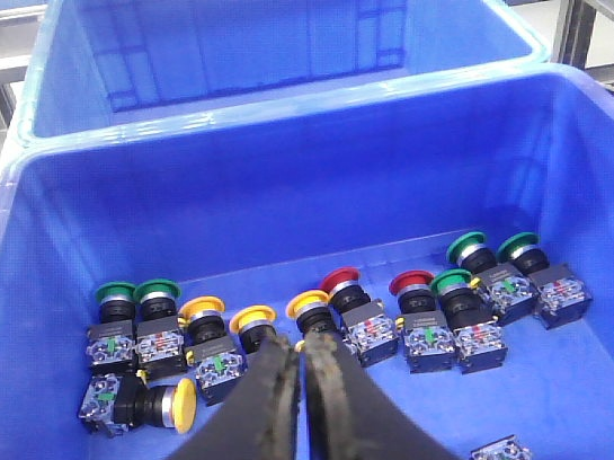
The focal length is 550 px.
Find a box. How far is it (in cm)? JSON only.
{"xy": [121, 64], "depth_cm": 65.6}
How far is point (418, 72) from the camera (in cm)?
67.4
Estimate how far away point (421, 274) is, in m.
0.451
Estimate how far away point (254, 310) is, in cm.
43.4
